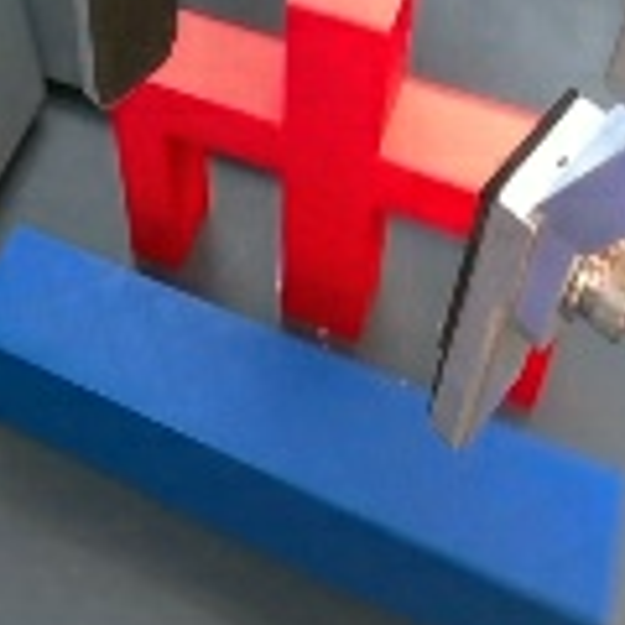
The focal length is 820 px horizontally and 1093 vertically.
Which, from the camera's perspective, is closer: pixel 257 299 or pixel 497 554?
pixel 497 554

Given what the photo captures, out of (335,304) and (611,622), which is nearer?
(611,622)

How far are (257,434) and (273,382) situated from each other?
1.5 cm

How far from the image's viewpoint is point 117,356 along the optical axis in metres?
0.246

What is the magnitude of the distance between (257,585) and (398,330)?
0.304ft

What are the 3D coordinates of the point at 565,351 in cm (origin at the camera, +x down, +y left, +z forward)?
(1.1, -9.0, 30.3)

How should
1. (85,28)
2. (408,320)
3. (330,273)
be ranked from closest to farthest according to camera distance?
(85,28)
(330,273)
(408,320)

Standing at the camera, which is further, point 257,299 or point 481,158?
point 257,299

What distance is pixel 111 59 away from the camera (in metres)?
0.178

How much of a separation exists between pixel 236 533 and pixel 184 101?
0.345ft

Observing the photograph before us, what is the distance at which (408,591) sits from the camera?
23.6cm

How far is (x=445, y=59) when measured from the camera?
0.326 m

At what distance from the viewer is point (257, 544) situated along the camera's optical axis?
0.255 meters

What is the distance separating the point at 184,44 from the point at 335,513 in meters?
0.128

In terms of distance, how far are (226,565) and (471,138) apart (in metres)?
0.124

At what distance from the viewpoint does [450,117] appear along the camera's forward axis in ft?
0.846

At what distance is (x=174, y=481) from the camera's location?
0.251 m

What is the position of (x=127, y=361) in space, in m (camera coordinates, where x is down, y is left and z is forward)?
(0.011, 0.057, 0.245)

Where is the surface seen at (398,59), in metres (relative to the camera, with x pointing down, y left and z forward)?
(-0.056, -0.025, 0.247)

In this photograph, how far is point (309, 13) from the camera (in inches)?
9.03

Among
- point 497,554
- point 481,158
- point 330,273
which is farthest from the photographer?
point 330,273

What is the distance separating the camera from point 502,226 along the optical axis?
0.400ft
